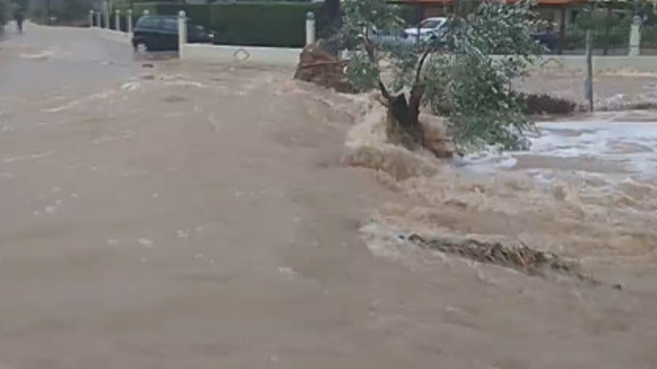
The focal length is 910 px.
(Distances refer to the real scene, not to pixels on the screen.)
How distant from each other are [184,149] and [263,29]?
17117mm

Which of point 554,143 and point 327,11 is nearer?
point 554,143

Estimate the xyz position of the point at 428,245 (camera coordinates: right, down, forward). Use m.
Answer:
(0.76, 0.47, 6.92)

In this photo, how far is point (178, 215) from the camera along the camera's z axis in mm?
7496

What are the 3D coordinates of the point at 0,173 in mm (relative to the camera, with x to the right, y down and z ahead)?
(-3264, -112, 9206)

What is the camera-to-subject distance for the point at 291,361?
4.61 m

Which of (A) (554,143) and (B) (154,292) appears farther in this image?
(A) (554,143)

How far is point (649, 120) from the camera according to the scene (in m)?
15.8

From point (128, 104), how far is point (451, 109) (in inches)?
237

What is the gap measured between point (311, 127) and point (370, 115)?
1.06 metres

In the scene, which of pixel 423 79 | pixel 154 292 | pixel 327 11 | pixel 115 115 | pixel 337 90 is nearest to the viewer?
pixel 154 292

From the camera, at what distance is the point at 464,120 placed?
1043cm

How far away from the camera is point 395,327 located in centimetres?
514

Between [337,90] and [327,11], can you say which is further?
[327,11]

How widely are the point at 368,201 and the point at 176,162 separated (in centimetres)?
243

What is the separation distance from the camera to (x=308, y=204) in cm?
814

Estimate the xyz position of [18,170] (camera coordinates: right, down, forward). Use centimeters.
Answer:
(-315, -15, 937)

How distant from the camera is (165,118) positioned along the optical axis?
13033 mm

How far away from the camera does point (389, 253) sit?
21.9ft

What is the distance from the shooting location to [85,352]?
4.65m

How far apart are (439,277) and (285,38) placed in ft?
69.3

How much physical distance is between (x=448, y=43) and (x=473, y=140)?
1.32m

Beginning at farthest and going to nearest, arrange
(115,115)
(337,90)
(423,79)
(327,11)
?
(327,11) > (337,90) > (115,115) > (423,79)
